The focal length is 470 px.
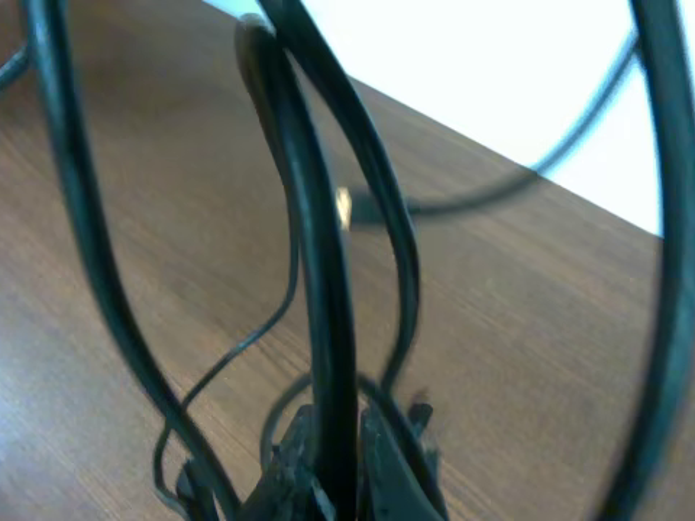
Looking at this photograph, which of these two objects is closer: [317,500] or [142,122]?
[317,500]

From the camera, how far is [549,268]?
53.6cm

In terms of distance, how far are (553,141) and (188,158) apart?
0.463 metres

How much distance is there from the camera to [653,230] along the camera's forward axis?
0.576 meters

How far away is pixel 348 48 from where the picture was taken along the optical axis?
701mm

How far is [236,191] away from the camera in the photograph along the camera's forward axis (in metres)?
0.575

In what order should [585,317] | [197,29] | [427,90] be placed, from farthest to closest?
[197,29] → [427,90] → [585,317]

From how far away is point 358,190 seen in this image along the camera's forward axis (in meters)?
0.590

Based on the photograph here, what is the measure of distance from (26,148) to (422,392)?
0.570m

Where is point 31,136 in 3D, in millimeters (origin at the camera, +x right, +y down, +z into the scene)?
(-413, -162, 607)

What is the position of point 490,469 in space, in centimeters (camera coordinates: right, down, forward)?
(12.3, 18.0, 40.3)

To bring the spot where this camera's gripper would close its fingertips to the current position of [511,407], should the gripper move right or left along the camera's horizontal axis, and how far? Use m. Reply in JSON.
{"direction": "right", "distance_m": 0.153}

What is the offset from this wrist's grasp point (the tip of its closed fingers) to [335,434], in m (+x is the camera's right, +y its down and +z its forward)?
(-0.002, -0.007, -0.020)

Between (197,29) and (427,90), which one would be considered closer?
(427,90)

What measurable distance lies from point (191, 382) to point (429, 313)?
0.243 meters

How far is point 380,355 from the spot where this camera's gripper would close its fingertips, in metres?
0.371

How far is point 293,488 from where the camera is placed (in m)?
0.062

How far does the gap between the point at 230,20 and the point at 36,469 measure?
72.7cm

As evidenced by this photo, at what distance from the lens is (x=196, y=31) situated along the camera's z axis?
0.782m

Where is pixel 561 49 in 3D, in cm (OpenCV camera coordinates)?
(23.5, -23.2, 51.4)

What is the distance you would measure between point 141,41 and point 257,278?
0.510 meters

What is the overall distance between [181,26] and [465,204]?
1.884 feet

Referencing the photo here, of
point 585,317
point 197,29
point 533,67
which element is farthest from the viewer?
point 197,29

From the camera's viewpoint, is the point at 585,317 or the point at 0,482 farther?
the point at 585,317

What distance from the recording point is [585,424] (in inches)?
16.98

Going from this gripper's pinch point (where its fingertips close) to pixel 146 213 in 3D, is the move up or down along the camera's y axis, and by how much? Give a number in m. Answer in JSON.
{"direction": "up", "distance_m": 0.089}

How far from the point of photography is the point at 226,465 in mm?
394
